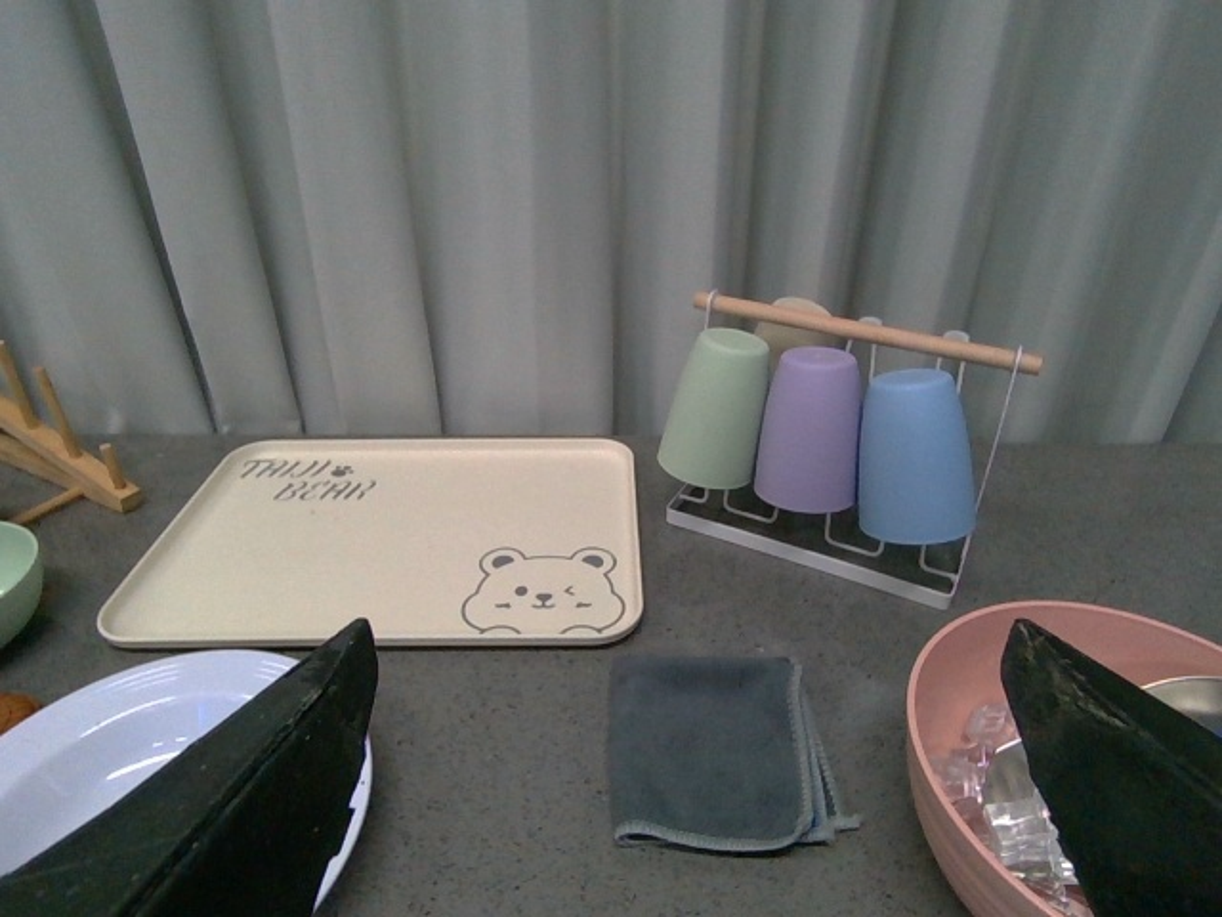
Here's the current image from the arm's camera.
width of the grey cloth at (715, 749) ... 12.4 centimeters
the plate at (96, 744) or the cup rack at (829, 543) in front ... The plate
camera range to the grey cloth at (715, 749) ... 43.3 centimeters
